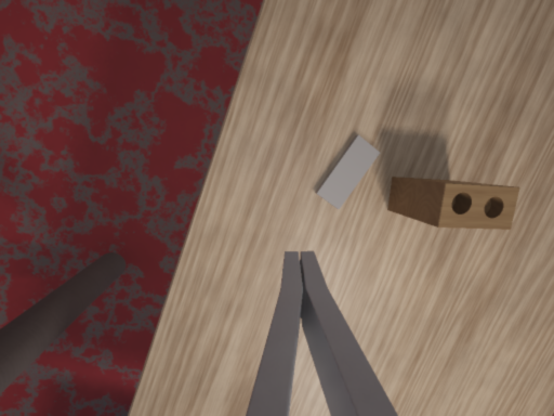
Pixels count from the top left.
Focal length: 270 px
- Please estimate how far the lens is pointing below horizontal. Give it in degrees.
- approximately 77 degrees
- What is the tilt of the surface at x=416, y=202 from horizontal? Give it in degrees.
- approximately 90 degrees
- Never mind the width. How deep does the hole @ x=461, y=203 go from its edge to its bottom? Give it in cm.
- approximately 1.6 cm
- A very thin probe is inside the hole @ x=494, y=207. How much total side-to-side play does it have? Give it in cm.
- approximately 1.8 cm
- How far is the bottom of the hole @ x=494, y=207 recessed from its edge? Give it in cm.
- approximately 1.1 cm
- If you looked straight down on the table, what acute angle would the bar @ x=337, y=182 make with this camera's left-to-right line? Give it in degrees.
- approximately 54 degrees
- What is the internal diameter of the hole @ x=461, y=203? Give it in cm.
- approximately 1.8 cm
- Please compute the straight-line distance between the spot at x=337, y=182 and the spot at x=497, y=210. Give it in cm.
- approximately 13.3 cm
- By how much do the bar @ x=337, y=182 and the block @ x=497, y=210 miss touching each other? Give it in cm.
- approximately 2.9 cm
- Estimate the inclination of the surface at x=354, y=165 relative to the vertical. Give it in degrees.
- approximately 90 degrees
